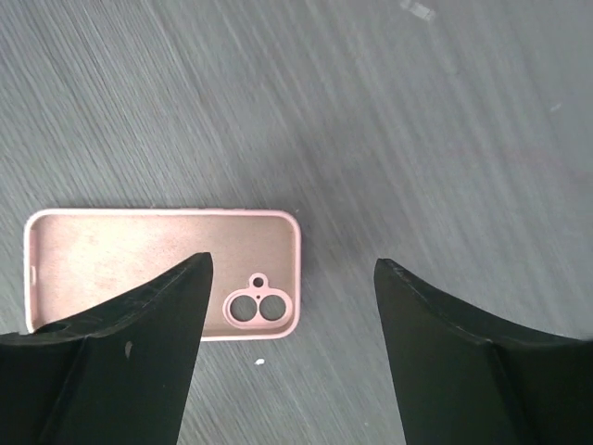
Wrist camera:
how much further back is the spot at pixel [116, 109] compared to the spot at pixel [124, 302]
Approx. 4.5 inches

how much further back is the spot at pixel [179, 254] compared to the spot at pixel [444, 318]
Approx. 5.2 inches

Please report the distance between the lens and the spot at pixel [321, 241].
Approx. 8.8 inches

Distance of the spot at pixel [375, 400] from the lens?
Approx. 9.1 inches

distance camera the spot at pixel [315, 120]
Approx. 8.6 inches

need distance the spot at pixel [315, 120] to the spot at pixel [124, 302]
Approx. 6.3 inches

